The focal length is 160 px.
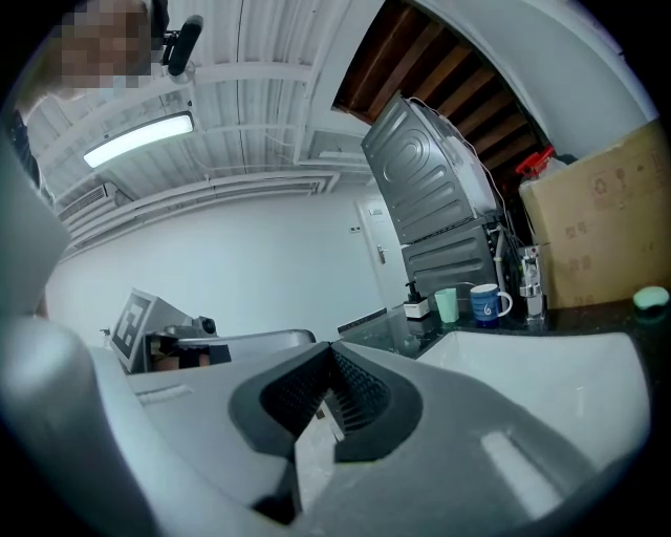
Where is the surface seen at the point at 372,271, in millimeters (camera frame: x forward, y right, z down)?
(2522, 649, 117)

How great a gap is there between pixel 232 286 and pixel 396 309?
2498 millimetres

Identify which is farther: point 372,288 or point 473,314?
point 372,288

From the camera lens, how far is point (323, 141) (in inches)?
65.93

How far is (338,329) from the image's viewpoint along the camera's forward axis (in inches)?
84.55

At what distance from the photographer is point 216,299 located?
1.706 meters

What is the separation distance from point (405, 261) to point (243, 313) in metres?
1.892

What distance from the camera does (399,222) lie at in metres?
0.902

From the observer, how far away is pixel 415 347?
0.353 metres

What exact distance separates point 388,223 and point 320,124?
6.731 ft

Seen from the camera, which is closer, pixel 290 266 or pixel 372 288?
pixel 290 266

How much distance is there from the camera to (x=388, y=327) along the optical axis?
0.541 meters

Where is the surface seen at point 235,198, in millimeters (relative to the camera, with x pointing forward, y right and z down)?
(1883, -1330, -892)

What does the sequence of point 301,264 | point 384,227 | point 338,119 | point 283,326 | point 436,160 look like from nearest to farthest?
point 436,160, point 338,119, point 283,326, point 301,264, point 384,227

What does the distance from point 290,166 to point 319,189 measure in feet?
1.849

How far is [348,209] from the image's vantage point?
8.592ft

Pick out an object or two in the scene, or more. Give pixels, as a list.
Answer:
- pale strip (315, 453)

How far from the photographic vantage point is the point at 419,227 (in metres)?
0.783
